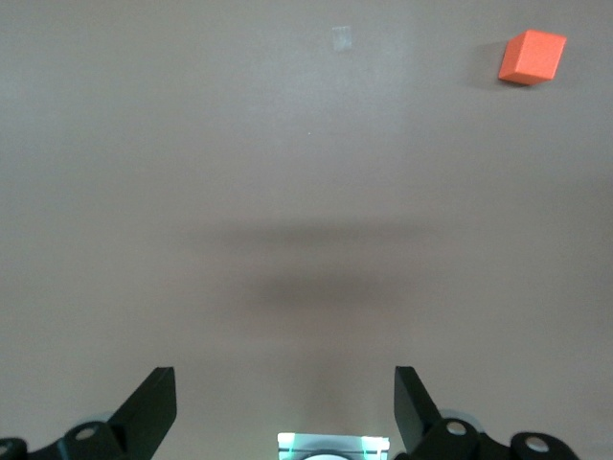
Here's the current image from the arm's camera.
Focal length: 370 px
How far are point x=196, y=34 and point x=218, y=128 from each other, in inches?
4.9
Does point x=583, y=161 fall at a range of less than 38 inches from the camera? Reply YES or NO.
YES
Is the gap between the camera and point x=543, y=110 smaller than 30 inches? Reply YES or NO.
YES
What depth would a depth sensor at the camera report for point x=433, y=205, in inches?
21.5
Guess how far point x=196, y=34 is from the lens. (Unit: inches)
19.7
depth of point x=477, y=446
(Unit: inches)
3.8
